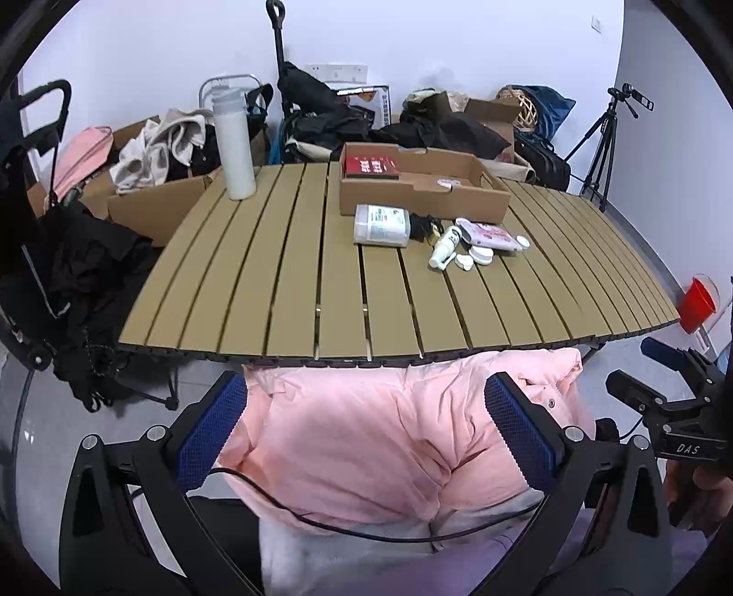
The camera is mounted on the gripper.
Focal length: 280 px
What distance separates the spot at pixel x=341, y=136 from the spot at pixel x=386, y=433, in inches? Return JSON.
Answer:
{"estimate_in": 30.0}
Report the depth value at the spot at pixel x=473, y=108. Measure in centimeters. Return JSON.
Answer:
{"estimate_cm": 69.2}
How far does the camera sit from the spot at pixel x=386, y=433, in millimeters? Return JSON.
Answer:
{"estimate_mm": 232}
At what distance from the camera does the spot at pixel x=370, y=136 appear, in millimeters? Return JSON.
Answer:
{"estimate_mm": 712}
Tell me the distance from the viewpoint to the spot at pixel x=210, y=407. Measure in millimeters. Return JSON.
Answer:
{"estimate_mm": 76}
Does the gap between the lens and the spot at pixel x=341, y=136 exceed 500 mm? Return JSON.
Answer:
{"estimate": true}
